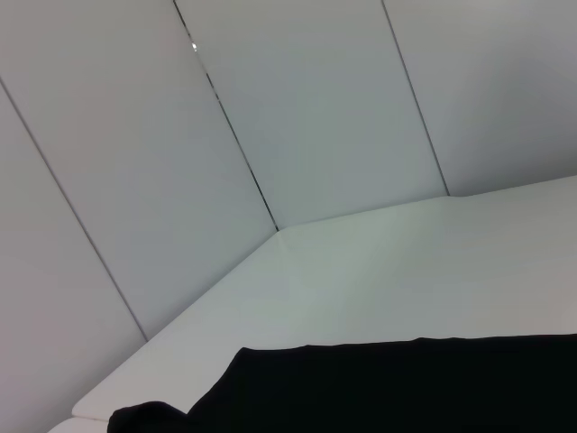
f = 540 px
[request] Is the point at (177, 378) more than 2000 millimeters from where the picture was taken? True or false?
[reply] false
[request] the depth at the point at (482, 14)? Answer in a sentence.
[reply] It's 824 millimeters away.
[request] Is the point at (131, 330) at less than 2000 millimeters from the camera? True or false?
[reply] true
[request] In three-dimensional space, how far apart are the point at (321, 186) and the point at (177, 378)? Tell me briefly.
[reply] Looks like 511 millimeters.
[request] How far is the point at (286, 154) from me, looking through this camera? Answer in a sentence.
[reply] I'd say 1126 millimeters.
